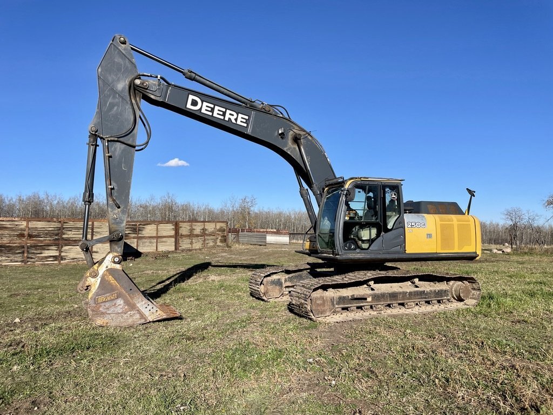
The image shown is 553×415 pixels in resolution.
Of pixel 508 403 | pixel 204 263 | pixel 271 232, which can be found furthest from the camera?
pixel 271 232

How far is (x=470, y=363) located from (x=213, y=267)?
12.3 metres

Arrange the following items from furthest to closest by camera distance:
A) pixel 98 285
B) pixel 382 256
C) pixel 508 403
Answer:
pixel 382 256, pixel 98 285, pixel 508 403

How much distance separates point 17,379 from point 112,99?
508 cm

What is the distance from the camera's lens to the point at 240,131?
880cm

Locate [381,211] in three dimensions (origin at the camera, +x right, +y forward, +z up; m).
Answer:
(2.20, 8.37, -0.07)

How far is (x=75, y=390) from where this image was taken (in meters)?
4.41

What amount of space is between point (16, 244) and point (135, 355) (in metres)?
15.8

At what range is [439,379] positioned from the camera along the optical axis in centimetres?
463

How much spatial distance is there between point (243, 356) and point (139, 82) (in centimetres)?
560

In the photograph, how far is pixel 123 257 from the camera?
20.7 metres

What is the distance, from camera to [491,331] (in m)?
6.79

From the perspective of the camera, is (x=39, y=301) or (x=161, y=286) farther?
(x=161, y=286)

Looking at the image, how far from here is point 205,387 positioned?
4.47 m

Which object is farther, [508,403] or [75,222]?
[75,222]

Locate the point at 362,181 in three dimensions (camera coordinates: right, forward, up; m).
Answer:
(1.79, 8.34, 0.53)

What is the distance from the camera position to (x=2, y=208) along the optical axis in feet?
229

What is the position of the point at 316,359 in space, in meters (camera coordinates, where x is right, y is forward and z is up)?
(0.54, 5.38, -2.04)

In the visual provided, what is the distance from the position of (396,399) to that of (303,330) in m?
2.77

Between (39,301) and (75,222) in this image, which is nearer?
(39,301)

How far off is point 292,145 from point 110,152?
3.92 meters

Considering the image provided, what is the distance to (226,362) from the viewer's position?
5223 mm

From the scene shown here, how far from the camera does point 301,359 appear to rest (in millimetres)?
5367
